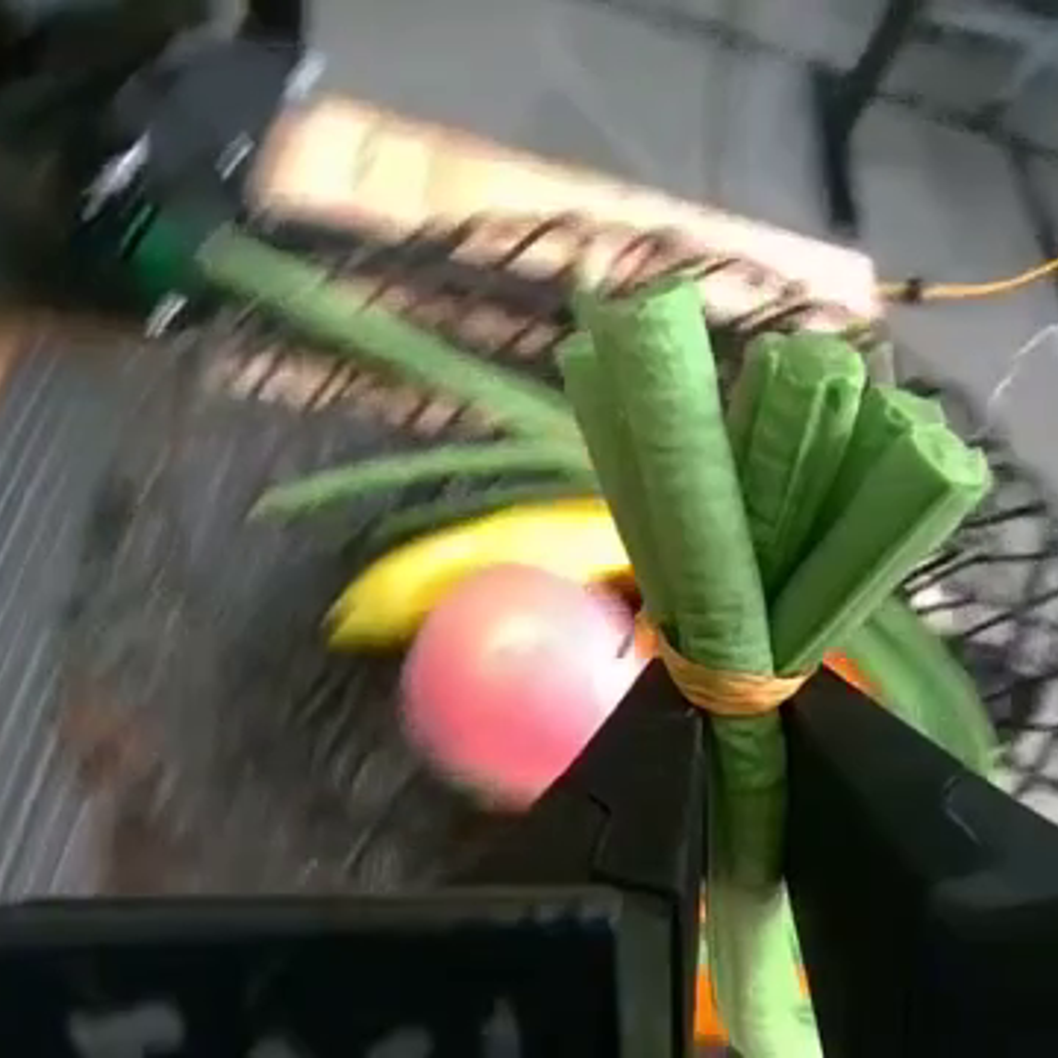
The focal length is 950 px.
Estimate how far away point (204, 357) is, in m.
0.392
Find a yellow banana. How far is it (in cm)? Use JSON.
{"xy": [553, 533], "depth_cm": 31.7}
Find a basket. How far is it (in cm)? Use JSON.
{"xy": [260, 783], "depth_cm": 30.4}
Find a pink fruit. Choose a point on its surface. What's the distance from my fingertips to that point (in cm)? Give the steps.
Where the fingertips would meet: pixel (745, 691), depth: about 10.9 cm
Pink fruit: pixel (521, 674), depth: about 26.9 cm
Ahead = object depth - fingertip depth = 26.9 - 10.9 = 16.0 cm
Right of the fingertips: about -4.8 cm
Down from the fingertips: about 2.2 cm
Distance = sqrt(ahead^2 + right^2 + down^2) = sqrt(16.0^2 + (-4.8)^2 + 2.2^2) = 16.8 cm
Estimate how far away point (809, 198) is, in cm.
226.7
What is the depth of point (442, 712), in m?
0.263
